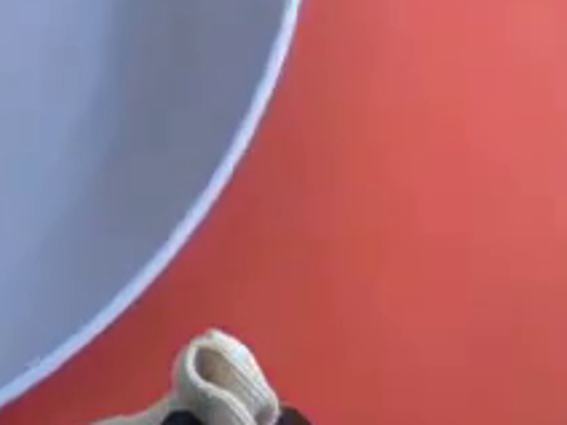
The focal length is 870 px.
camera to point <311, 415> distance pls
(in millimetres) No need to be exact. 188 mm
How far away does point <36, 244> sit from the point where this was shot, in millimetres? No need to be exact. 184 mm
how far apart point <36, 244> and point <81, 185>
(in millimetres) No need to be exact. 17 mm
Checking: how far is point <316, 183> from my camera right now, in millimetres? No need to be exact. 204 mm
what depth is point <81, 185> at
(in millimetres) No need to be exact. 189 mm
Camera distance of point <458, 223>, in millimetres? No need to be exact. 206 mm
300 mm: is point <252, 244> farther than that from the camera? No
